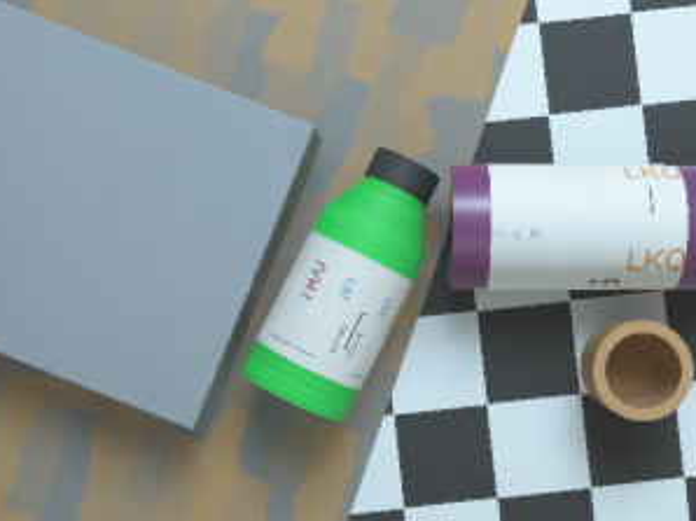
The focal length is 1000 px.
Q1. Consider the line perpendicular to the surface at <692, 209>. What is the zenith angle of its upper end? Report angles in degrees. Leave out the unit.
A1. 12

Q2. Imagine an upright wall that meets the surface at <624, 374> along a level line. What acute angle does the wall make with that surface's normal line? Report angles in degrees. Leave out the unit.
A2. 0

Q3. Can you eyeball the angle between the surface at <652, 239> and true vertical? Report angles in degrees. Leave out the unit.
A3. 75

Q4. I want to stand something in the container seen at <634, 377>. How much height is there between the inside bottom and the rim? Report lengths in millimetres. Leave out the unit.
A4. 34

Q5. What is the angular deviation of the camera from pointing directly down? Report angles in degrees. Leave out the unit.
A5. 5

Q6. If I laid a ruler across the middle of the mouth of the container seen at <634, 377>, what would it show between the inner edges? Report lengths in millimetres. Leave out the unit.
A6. 31

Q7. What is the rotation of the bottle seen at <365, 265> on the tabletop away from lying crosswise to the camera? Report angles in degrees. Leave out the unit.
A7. 63

